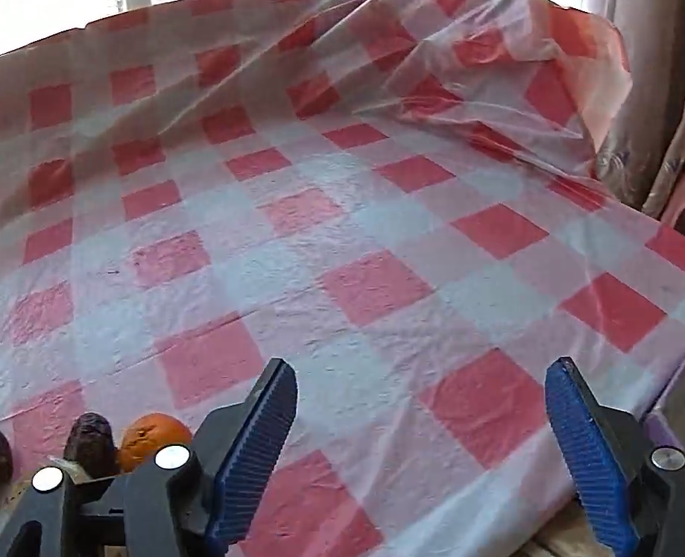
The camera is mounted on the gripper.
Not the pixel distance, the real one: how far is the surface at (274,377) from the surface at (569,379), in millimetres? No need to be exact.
The surface at (569,379) lies at a distance from the surface at (274,377) of about 72mm.
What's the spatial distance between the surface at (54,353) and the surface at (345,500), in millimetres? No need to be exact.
From the surface at (54,353) to the surface at (345,500) it is 214mm.
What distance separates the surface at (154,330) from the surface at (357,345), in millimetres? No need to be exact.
The 3D distance between the surface at (154,330) and the surface at (357,345) comes to 130mm.
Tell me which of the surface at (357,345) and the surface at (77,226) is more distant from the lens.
In terms of distance to the camera, between the surface at (357,345) and the surface at (77,226) the larger belongs to the surface at (77,226).
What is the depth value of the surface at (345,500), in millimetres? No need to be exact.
The range from the camera to the surface at (345,500) is 185mm.
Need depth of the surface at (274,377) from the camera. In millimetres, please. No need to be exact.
The picture puts the surface at (274,377) at a depth of 111mm.
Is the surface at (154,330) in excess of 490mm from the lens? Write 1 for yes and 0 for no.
0
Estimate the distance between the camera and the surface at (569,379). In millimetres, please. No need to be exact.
Relative to the camera, the surface at (569,379) sits at a depth of 98mm.
